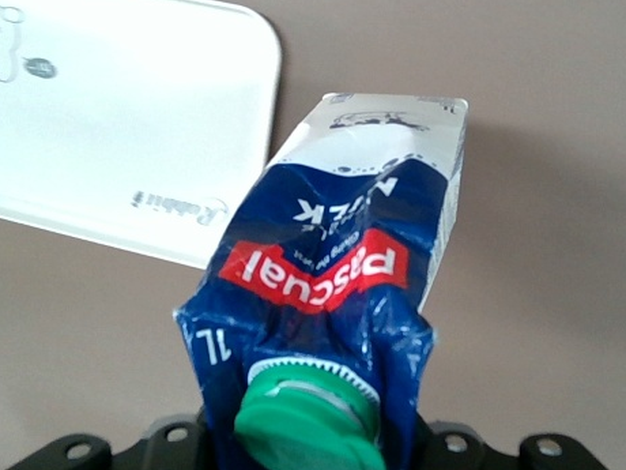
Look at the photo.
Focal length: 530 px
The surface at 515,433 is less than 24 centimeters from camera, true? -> no
